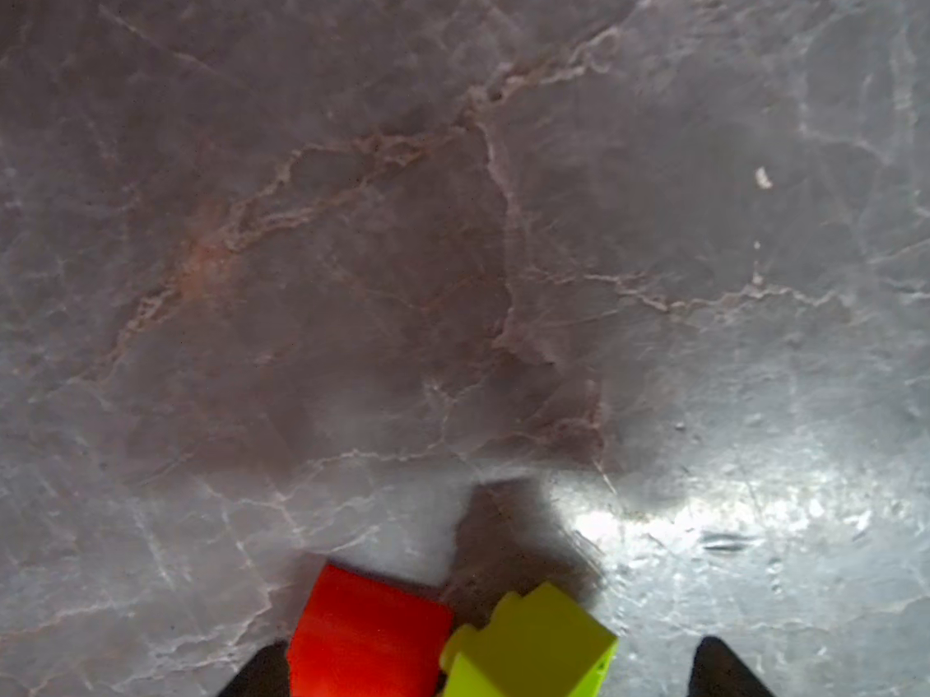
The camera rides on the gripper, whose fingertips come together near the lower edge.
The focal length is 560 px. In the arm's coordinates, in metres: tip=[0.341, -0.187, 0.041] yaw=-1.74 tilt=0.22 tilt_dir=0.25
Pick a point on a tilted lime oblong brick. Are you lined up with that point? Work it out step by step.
Tilted lime oblong brick: pixel (518, 687)
Going straight down, the gripper lands at: (490, 639)
Error right in the picture ≈ 0.005 m
Error up in the picture ≈ -0.006 m
Picture right, in the arm's axes = (cos(yaw), sin(yaw)) = (cos(-1.74), sin(-1.74)) = (-0.168, -0.986)
Picture up, in the arm's axes = (-sin(yaw), cos(yaw)) = (0.986, -0.168)
Move = error right × picture right + error up × picture up = 0.005 × (-0.168, -0.986) + (-0.006) × (0.986, -0.168) = (-0.007, -0.004) m
Target = tip + move = (0.341, -0.187) + (-0.007, -0.004) = (0.334, -0.191) m
Length of the move = √((-0.007)² + (-0.004)²) = 0.008 m
Lined up (within 0.02 m)? 0.008 < 0.02, so yes
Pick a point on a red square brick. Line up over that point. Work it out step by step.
Red square brick: pixel (360, 662)
Going straight down, the gripper lands at: (490, 639)
Error right in the picture ≈ -0.029 m
Error up in the picture ≈ -0.016 m
Picture right, in the arm's axes = (cos(yaw), sin(yaw)) = (cos(-1.74), sin(-1.74)) = (-0.168, -0.986)
Picture up, in the arm's axes = (-sin(yaw), cos(yaw)) = (0.986, -0.168)
Move = error right × picture right + error up × picture up = -0.029 × (-0.168, -0.986) + (-0.016) × (0.986, -0.168) = (-0.011, 0.031) m
Target = tip + move = (0.341, -0.187) + (-0.011, 0.031) = (0.330, -0.156) m
Length of the move = √((-0.011)² + 0.031²) = 0.033 m
Already lined up (within 0.02 m)? 0.033 ≥ 0.02, so no
